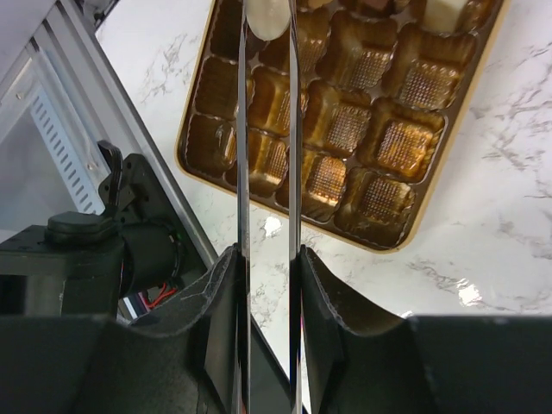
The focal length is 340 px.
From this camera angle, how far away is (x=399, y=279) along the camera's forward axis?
0.25 meters

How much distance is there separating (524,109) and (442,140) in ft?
0.26

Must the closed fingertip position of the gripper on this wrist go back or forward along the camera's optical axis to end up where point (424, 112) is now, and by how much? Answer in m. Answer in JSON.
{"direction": "forward", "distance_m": 0.048}

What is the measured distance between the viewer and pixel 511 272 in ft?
0.72

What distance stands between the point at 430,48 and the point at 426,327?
0.23 m

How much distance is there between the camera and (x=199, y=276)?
1.035 ft

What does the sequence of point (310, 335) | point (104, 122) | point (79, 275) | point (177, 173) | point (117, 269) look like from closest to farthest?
1. point (310, 335)
2. point (79, 275)
3. point (117, 269)
4. point (177, 173)
5. point (104, 122)

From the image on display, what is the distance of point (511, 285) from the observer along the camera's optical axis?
0.727 feet

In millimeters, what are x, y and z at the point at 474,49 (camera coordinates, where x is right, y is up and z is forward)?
(107, 85, 178)

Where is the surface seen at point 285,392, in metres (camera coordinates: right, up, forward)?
(0.009, -0.160, 0.292)

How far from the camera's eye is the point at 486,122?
222 mm

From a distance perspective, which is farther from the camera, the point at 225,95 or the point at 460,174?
the point at 225,95

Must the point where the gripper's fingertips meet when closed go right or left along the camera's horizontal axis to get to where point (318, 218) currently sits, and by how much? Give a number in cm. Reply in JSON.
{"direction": "right", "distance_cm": 3.1}

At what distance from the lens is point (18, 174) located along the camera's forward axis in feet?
1.42

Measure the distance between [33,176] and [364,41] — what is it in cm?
41.8

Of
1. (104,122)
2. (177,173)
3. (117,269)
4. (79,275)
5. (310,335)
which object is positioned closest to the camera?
(310,335)

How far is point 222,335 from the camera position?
8.3 cm

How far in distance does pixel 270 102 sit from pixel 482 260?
192mm

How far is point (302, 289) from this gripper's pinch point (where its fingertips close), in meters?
0.03

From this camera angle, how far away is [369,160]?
24.3 cm

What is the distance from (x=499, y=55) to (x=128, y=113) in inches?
12.90

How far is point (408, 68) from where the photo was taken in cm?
22.9

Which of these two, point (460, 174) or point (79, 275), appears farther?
point (460, 174)

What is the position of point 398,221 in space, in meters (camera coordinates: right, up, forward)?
(0.087, -0.009, 0.236)

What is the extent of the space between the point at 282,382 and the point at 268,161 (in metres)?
0.19

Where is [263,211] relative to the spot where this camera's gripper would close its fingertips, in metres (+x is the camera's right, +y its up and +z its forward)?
(-0.008, 0.017, 0.144)

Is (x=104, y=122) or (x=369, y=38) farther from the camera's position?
(x=104, y=122)
